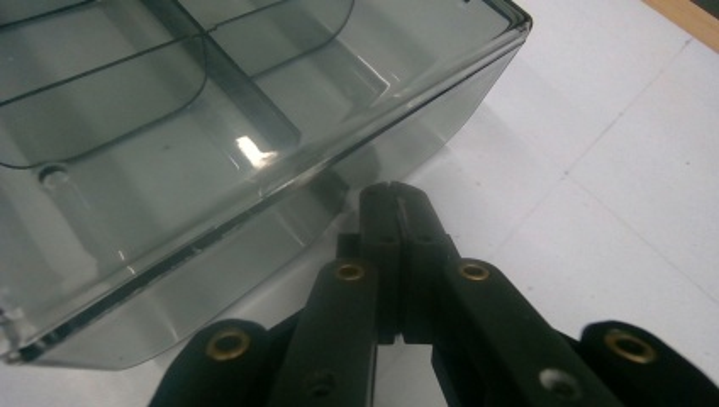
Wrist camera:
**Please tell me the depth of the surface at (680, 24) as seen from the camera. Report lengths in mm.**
It's about 247 millimeters away.

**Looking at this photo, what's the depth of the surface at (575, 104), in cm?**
Close to 15.9 centimeters.

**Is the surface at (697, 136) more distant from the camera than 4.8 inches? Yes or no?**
Yes

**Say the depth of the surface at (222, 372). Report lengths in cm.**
The surface at (222, 372) sits about 5.1 centimeters away.

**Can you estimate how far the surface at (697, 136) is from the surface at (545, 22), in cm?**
My estimate is 8.7 centimeters.

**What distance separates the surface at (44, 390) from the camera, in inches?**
3.2 inches or so.

